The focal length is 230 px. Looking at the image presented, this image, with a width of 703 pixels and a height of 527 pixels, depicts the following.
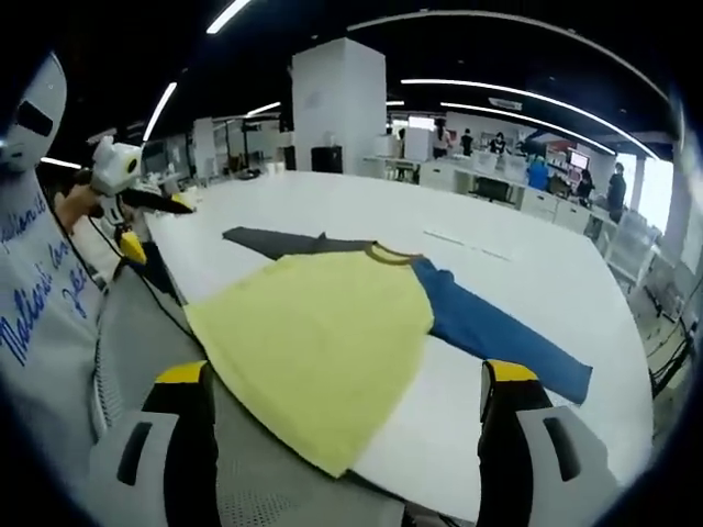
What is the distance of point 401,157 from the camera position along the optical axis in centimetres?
251.1

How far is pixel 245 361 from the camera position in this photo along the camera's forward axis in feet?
0.91

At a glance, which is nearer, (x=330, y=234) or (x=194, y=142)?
(x=330, y=234)

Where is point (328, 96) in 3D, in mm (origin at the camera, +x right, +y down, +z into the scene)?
(-242, -2250, 2504)

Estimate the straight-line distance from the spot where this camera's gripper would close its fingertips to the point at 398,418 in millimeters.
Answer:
149

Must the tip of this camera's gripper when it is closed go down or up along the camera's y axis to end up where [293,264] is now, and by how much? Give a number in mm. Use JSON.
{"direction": "up", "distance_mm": 56}

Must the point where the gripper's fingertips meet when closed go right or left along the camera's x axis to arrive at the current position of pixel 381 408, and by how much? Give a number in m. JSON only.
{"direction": "right", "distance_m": 0.027}

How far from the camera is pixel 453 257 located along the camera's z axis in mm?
513

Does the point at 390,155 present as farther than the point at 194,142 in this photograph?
No

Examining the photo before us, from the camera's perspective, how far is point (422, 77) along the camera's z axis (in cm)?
352.2

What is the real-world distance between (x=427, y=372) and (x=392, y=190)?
945 millimetres

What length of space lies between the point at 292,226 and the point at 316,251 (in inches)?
7.68

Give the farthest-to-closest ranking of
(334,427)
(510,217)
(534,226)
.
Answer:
(510,217)
(534,226)
(334,427)

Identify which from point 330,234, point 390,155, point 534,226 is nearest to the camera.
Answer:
point 330,234

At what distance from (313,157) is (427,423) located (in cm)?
308.3

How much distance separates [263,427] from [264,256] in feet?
1.32

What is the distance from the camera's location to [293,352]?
296 millimetres

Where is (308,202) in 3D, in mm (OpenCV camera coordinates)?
(-156, -248, 899)

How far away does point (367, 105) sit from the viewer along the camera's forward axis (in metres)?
2.71

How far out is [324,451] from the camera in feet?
0.58

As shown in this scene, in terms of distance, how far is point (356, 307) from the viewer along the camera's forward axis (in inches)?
14.70

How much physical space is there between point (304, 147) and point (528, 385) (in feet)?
11.81

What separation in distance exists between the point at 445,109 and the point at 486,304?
6884 millimetres

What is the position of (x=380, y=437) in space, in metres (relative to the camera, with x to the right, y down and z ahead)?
(0.035, 0.181, 0.192)

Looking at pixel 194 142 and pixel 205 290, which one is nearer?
pixel 205 290

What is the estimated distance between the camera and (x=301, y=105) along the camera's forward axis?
2.81m

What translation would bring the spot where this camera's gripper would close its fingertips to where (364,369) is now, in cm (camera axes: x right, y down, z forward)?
(1.0, 7.7, 14.4)
